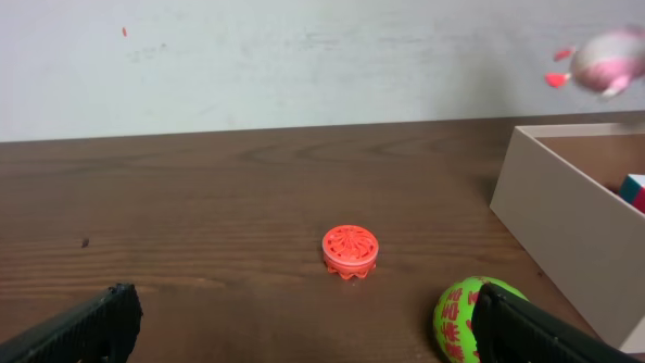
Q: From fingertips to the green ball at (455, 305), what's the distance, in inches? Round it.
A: 7 in
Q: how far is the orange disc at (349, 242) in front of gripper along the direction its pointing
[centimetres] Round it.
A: 20 cm
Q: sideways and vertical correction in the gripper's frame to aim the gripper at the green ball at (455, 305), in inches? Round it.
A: right by 4 in, down by 4 in
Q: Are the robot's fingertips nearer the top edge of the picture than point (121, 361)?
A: yes
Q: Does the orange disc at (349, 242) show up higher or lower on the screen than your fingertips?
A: higher
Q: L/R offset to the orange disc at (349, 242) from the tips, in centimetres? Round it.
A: right by 5 cm
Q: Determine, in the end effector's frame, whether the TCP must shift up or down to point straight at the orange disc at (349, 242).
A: down
